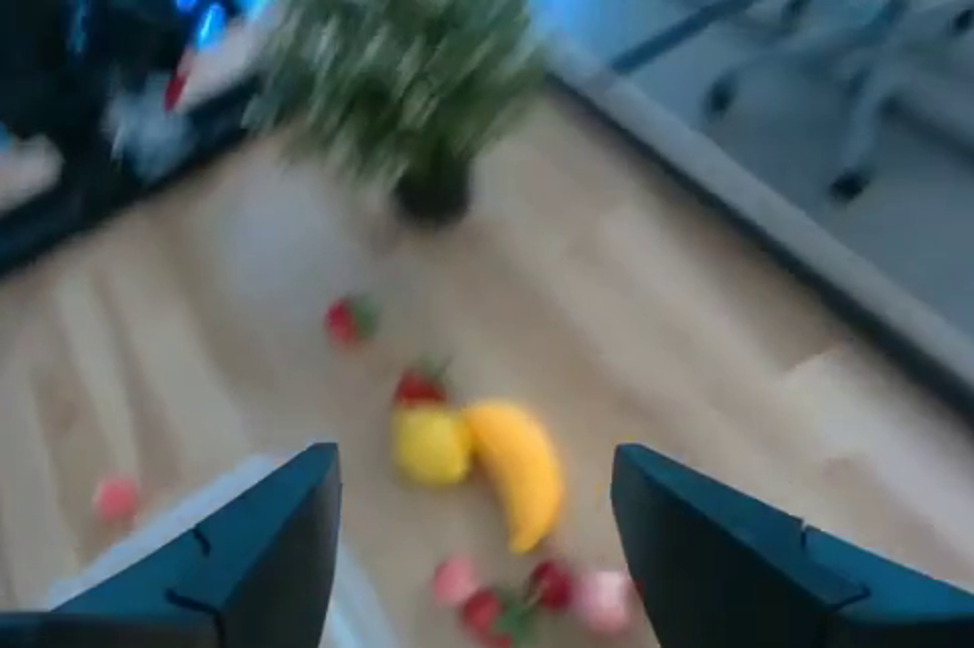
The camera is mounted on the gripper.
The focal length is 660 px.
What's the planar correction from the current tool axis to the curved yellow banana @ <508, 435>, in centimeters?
It's 3.4 cm right and 12.0 cm down.
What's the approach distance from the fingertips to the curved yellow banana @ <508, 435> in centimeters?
25.1 cm more.
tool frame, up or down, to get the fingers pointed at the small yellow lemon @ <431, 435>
Move the gripper down.
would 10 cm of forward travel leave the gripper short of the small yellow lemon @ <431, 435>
Yep.
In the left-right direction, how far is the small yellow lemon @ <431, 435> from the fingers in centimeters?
Just about 1.1 cm left.
